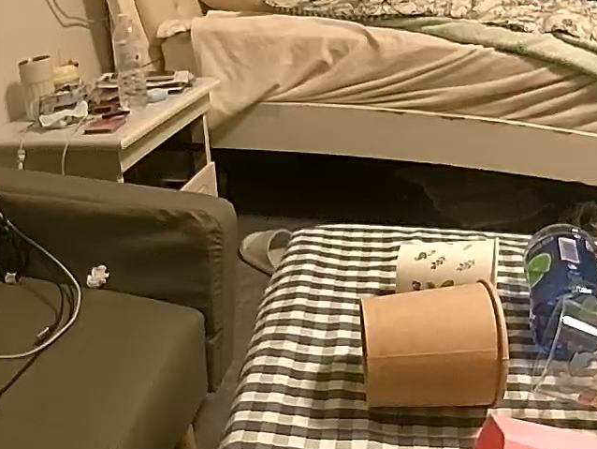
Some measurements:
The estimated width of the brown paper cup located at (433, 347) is 8.9 centimeters.
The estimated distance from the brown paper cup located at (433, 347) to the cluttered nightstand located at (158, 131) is 98.7 centimeters.
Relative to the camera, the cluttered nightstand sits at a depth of 114.5 centimeters.
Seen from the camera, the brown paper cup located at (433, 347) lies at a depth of 34.7 centimeters.
